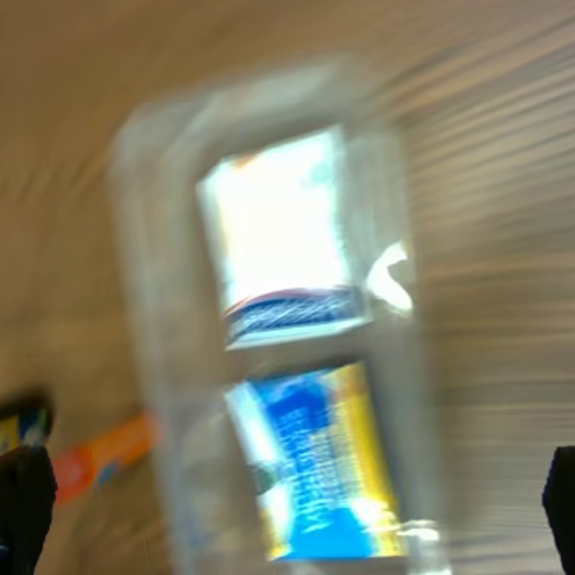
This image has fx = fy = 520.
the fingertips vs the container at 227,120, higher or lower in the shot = Lower.
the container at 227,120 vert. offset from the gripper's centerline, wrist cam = Up 2.8 cm.
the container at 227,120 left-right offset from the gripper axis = Left 4.5 cm.
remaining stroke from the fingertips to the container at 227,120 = 28.9 cm.
